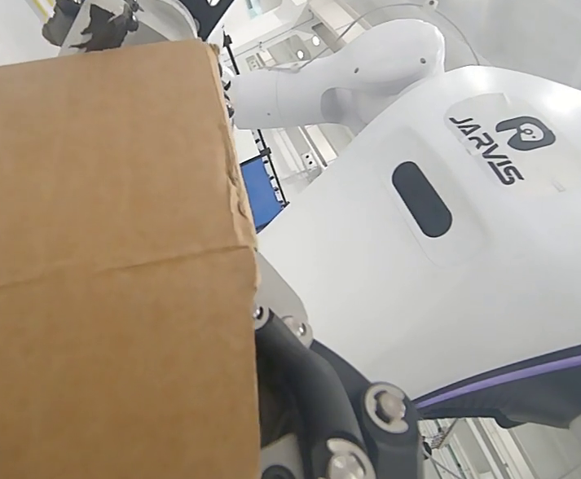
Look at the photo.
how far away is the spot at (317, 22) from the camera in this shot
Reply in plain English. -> Maybe 5994 mm.
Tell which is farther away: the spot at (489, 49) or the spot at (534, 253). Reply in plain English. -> The more distant is the spot at (489, 49).
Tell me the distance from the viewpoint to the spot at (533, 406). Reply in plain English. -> I'd estimate 319 mm.
